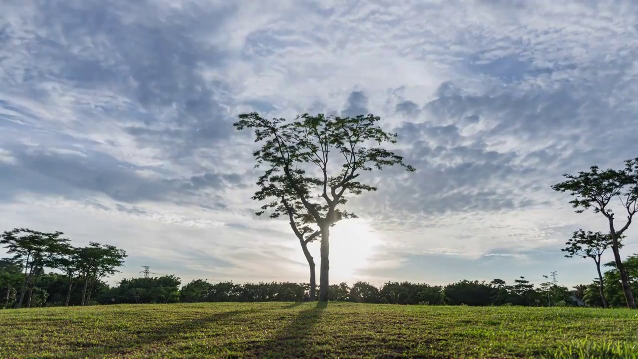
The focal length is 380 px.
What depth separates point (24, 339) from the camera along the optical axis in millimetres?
11047

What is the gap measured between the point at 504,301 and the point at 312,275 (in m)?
39.1

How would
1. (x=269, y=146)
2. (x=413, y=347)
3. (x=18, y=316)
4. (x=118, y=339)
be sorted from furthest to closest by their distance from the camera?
(x=269, y=146), (x=18, y=316), (x=118, y=339), (x=413, y=347)

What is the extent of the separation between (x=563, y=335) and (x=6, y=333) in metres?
16.0

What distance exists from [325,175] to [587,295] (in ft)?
185

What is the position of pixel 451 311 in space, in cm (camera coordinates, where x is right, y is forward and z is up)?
(530, 1520, -530)

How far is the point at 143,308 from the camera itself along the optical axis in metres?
18.3

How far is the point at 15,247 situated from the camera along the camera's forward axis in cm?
3888

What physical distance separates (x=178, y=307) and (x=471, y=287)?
52.8m

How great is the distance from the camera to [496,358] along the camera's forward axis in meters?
7.38

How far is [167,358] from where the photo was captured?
853 cm

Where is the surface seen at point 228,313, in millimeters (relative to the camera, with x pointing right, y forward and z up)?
(-3683, 15383, -5438)

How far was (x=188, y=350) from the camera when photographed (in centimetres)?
905

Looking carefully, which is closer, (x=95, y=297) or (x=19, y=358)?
(x=19, y=358)

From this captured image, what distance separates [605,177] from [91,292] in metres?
67.4

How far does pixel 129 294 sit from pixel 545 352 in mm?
57648

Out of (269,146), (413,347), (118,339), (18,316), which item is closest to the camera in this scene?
(413,347)

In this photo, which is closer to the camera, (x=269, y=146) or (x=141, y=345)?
(x=141, y=345)

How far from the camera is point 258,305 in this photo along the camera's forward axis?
19.5m

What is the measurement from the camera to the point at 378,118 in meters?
25.2

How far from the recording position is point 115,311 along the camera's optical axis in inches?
665

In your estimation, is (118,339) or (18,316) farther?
(18,316)

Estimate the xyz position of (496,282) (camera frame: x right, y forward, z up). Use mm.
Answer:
(26950, 57625, -15686)
